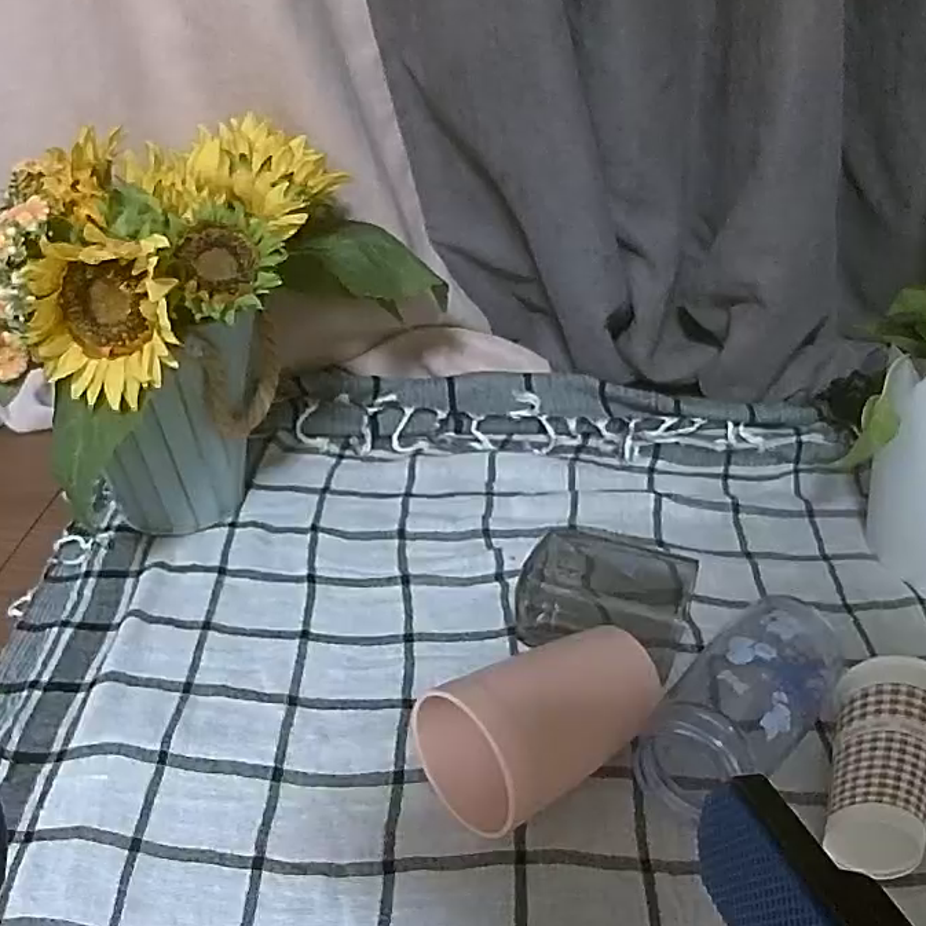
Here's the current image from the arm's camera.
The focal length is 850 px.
The pink cup at x=524, y=728 is approximately 6.5 cm in width.
Out of the sunflower vase at x=180, y=468 and the brown houndstooth paper cup at x=899, y=710, closest to the camera is the brown houndstooth paper cup.
The depth at the pink cup at x=524, y=728 is 34.2 cm.
